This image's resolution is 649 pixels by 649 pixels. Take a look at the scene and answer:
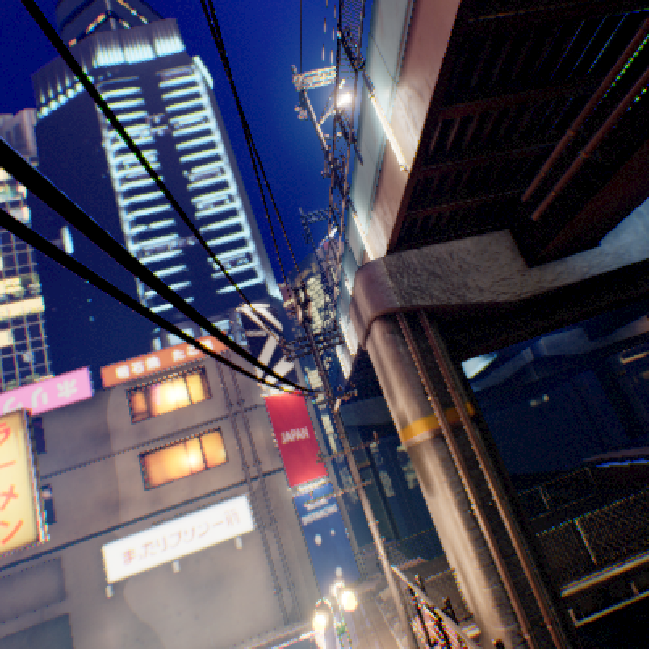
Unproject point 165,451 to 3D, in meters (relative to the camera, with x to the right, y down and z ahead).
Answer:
(-7.28, 5.68, 24.30)

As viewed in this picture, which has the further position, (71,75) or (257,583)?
(71,75)

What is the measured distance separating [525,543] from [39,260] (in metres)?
58.1

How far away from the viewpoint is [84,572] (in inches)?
878

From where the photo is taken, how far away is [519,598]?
37.7 ft

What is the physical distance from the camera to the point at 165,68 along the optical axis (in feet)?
212

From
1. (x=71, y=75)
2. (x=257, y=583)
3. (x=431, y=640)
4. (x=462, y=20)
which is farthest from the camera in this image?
(x=71, y=75)

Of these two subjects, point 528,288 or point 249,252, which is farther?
point 249,252

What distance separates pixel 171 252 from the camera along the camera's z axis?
187 ft

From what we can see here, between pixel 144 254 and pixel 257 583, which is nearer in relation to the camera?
pixel 257 583

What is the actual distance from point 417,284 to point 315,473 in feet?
48.0

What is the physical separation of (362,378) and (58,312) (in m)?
38.1

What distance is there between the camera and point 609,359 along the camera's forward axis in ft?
183

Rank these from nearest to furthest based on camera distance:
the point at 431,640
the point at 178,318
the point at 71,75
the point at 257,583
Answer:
the point at 431,640 < the point at 257,583 < the point at 178,318 < the point at 71,75

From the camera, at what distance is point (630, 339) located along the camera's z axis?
41.8 m

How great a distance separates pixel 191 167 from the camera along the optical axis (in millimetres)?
60287

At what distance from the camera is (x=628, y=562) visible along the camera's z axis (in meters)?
13.9

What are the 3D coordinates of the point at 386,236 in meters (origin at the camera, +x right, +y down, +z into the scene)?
(1.57, -2.28, 12.92)

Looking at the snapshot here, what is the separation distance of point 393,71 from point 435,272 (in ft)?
18.5

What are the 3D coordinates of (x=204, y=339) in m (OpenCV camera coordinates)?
(-5.80, 0.62, 25.12)

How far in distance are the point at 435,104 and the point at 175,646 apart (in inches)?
884

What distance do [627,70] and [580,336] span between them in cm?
3569

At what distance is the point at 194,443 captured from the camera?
24.4 meters
